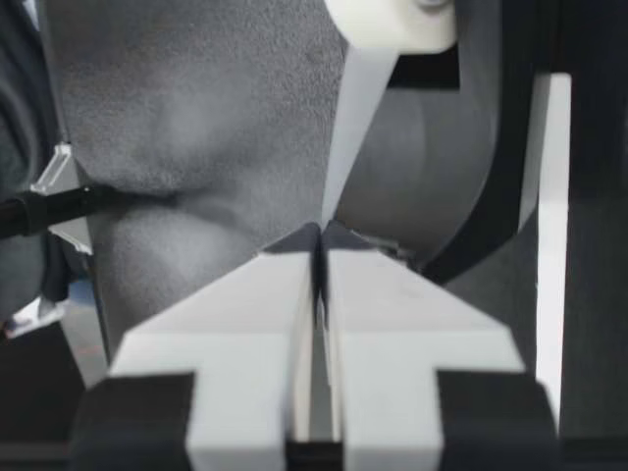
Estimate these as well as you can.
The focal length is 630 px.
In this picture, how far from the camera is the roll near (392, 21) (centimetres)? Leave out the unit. 16.1
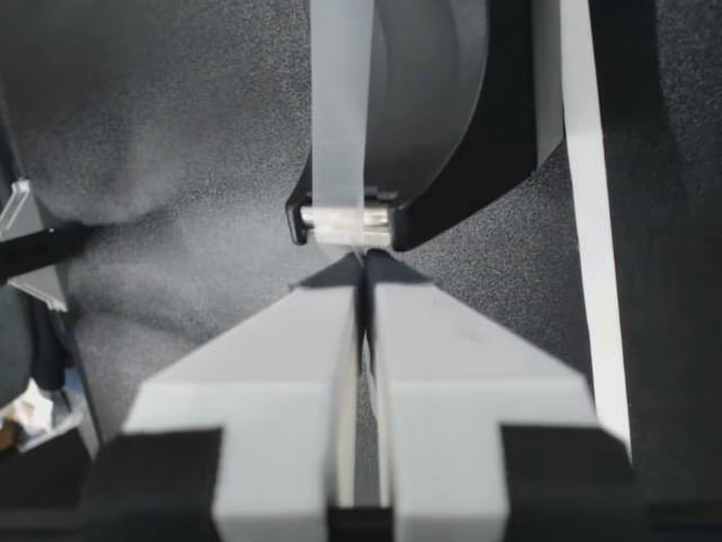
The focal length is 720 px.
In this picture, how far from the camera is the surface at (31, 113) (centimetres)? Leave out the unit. 36.5
